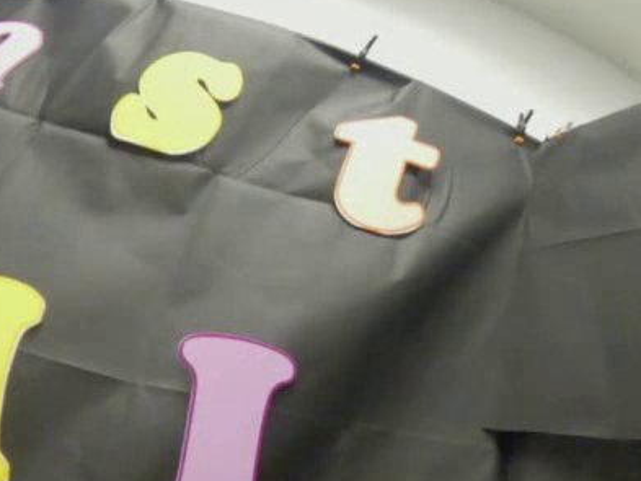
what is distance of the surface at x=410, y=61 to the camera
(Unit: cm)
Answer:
111.9
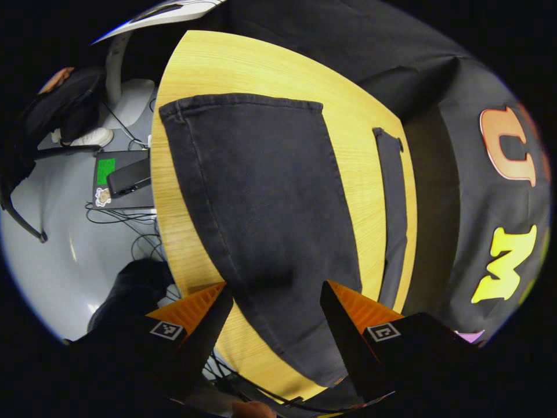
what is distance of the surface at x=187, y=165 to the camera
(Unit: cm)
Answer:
11.0
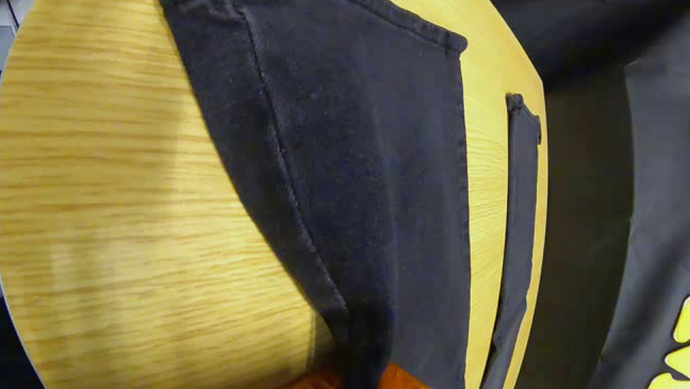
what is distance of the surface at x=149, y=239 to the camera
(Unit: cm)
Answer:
7.2
